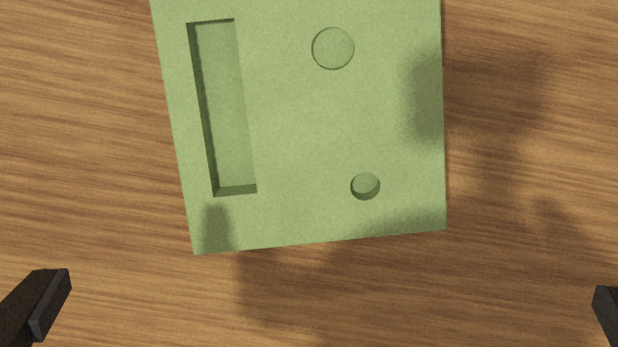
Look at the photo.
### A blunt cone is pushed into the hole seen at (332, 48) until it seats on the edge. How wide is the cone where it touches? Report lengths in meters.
About 0.013 meters

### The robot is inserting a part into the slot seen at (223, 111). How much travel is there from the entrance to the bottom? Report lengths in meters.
About 0.009 meters

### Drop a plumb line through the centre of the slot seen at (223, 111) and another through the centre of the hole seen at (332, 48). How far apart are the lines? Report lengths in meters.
About 0.038 meters

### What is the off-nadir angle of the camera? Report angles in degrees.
About 21 degrees

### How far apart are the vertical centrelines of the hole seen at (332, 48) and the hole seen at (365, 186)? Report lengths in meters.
About 0.045 meters

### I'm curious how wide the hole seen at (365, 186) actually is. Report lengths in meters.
About 0.010 meters

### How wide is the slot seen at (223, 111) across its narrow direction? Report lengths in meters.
About 0.014 meters

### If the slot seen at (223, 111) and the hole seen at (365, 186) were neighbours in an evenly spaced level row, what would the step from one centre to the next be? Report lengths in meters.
About 0.050 meters

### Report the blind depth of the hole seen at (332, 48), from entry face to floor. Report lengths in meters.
About 0.003 meters

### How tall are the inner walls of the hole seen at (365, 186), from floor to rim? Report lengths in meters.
About 0.006 meters

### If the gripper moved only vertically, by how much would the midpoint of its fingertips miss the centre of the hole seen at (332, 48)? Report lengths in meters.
About 0.026 meters

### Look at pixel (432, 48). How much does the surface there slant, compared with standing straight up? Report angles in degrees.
About 90 degrees

